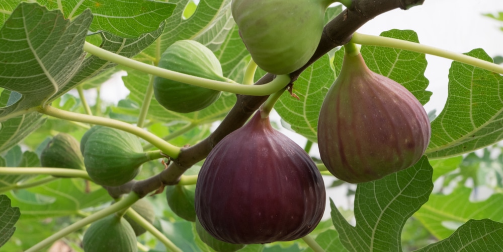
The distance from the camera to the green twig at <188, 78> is 32.7 cm.
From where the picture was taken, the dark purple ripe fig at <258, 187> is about 31.0 cm away.
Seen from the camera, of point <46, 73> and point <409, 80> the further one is point <409, 80>.
